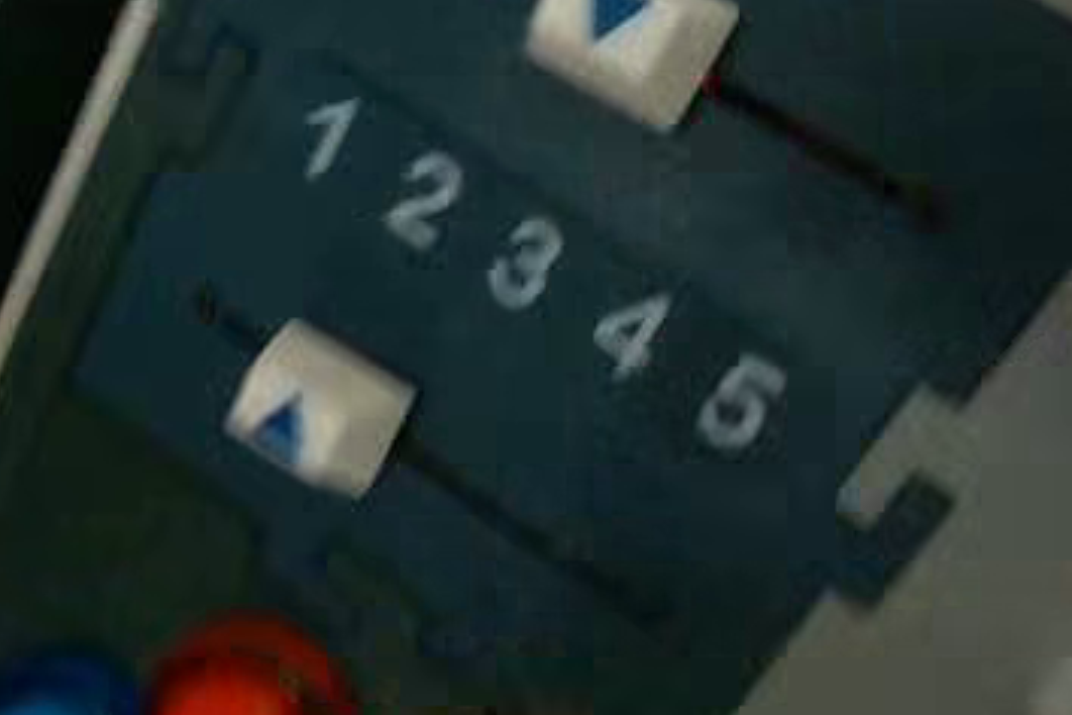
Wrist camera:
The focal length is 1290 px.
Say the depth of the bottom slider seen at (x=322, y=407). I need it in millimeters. 152 millimeters
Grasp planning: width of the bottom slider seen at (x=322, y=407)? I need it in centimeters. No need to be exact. 2 centimeters
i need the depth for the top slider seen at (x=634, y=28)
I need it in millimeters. 129 millimeters
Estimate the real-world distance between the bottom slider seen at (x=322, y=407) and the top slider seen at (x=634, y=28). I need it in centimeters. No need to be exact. 5 centimeters
